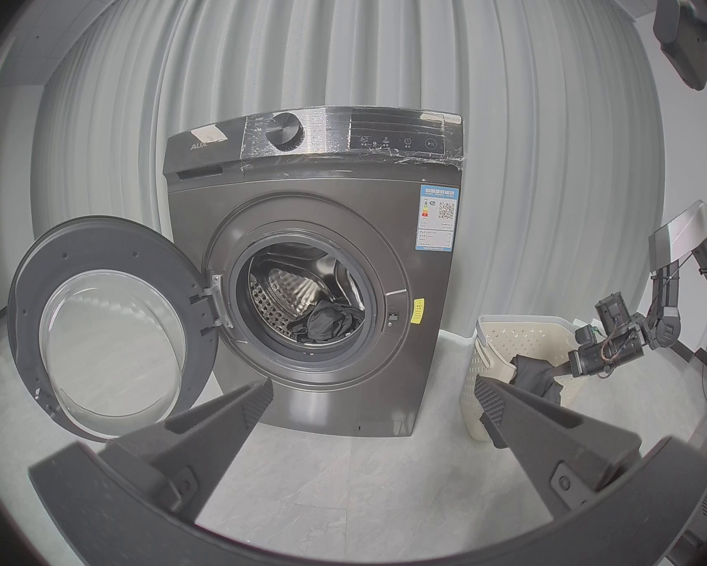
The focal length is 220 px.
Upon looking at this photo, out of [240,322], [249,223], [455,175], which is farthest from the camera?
[240,322]

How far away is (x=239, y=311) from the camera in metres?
0.459

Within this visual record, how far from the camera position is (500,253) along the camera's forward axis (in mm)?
905

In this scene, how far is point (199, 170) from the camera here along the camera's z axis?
34.1cm

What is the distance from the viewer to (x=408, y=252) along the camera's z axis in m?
0.367

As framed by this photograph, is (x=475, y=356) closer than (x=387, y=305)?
No

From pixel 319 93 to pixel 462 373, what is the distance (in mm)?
1362

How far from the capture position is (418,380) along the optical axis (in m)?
0.479

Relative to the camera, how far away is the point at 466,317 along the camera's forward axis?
1029mm

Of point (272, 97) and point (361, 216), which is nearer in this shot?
point (361, 216)

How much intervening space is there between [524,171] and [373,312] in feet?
3.152

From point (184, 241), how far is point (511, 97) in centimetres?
128.8

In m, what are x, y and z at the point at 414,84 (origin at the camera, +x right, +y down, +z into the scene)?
(0.237, -0.810, 0.646)

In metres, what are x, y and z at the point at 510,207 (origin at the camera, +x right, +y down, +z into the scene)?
(0.727, -0.347, 0.811)

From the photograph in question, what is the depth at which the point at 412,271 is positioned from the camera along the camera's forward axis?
0.379 meters

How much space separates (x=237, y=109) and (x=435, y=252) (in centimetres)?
106.3

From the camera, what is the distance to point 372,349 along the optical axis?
1.506 ft

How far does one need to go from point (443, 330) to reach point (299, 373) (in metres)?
0.883

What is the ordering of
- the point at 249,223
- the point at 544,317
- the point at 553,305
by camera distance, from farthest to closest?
1. the point at 553,305
2. the point at 544,317
3. the point at 249,223

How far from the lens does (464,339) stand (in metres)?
1.064

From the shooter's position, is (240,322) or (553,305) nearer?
(240,322)

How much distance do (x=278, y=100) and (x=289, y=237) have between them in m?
0.815

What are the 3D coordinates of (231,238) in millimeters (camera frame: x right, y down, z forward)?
(-247, -87, 399)
